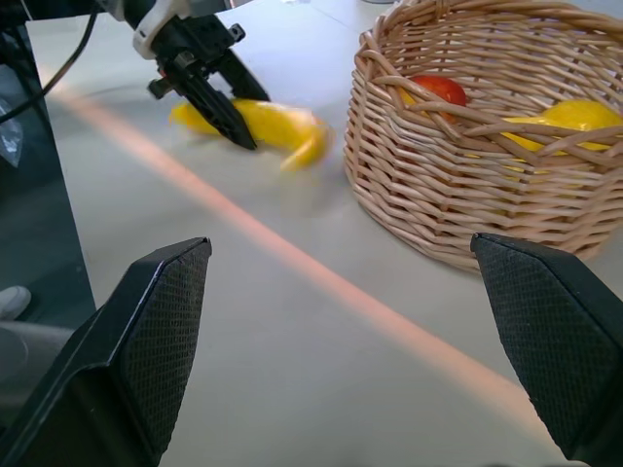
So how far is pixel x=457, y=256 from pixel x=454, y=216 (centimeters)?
2.6 cm or so.

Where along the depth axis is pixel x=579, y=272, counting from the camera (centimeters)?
About 7.0 cm.

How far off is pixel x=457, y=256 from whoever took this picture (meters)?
0.216 m from the camera.

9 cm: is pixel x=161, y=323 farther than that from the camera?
No

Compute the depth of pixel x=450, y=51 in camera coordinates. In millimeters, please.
302 mm or so.

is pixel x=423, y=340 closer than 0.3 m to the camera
Yes

